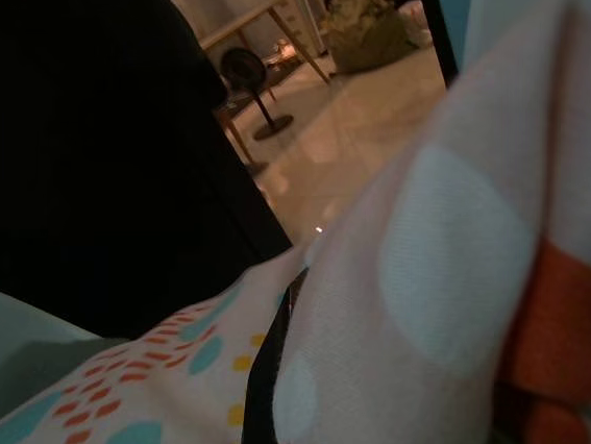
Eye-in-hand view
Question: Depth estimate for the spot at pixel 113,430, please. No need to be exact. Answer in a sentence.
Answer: Measured from the camera, the spot at pixel 113,430 is 4 inches away.

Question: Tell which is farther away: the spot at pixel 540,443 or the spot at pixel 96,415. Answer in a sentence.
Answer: Depth comparison of the spot at pixel 540,443 and the spot at pixel 96,415: the farther is the spot at pixel 96,415.

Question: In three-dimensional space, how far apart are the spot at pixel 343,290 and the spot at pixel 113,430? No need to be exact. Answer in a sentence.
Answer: Measured point to point, the spot at pixel 343,290 and the spot at pixel 113,430 are 3 inches apart.

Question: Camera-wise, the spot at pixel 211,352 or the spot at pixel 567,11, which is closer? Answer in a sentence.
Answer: The spot at pixel 211,352 and the spot at pixel 567,11 differ in depth, and the closer of them is the spot at pixel 567,11.

